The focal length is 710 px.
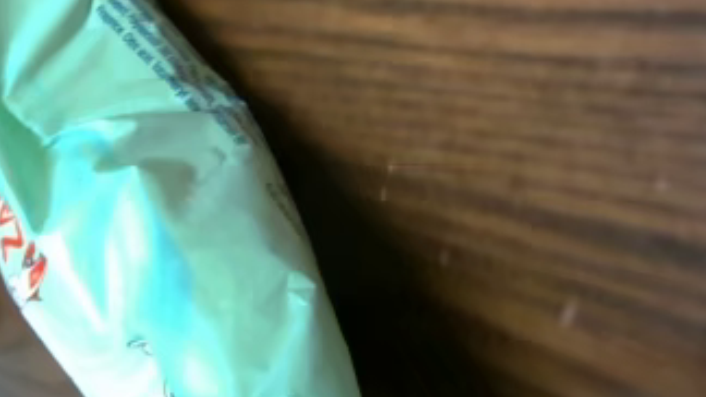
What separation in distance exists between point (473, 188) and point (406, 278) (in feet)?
0.053

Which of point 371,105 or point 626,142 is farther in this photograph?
point 371,105

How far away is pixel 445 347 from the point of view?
0.087 metres

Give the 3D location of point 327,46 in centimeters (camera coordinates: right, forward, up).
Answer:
(-0.3, 8.9, 1.9)

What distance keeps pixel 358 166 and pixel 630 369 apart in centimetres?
3.8

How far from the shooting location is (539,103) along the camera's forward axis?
7.1 centimetres

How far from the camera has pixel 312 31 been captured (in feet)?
0.298

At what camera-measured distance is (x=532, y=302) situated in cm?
7.6

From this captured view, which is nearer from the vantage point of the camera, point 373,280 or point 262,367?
point 262,367

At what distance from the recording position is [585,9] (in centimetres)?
6.5

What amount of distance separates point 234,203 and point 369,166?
0.020 m

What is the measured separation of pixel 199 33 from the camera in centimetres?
11.0

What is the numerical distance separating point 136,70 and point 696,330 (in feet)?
0.215

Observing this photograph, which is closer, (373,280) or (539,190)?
(539,190)

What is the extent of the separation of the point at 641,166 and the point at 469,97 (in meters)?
0.019

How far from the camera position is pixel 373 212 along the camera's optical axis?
3.56 inches

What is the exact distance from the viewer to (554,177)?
0.234ft

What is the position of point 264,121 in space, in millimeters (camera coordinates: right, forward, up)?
(-13, 102, 11)

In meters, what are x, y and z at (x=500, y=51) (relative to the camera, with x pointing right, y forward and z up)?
(0.014, 0.072, 0.015)

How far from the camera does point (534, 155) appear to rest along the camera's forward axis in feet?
0.237
